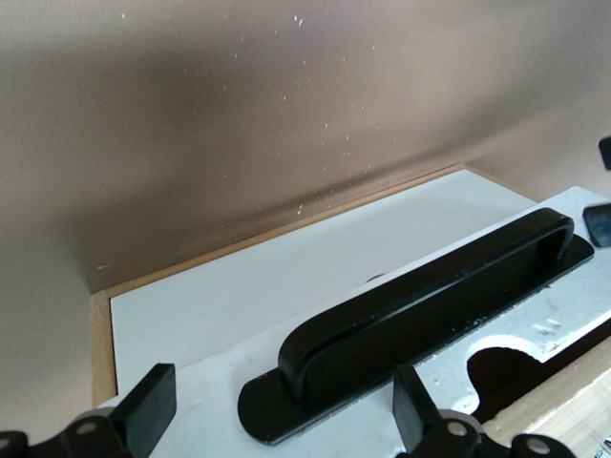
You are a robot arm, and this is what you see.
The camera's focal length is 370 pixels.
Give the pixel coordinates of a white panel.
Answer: (215, 377)
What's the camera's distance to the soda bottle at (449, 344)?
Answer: Not in this picture.
